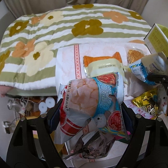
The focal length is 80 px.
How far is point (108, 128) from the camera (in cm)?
7.8
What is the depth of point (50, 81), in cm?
37.3
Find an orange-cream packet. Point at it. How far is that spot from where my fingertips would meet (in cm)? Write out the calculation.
Where the fingertips would meet: at (91, 100), depth ≈ 13.1 cm
Orange-cream packet: at (102, 65), depth ≈ 19.2 cm
Forward = object depth - fingertip depth = 19.2 - 13.1 = 6.1 cm
Right of the fingertips ≈ 2.8 cm
Down from the fingertips ≈ -6.8 cm
Distance = √(forward² + right² + down²) = √(6.1² + 2.8² + (-6.8)²) = 9.6 cm
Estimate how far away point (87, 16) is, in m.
0.611
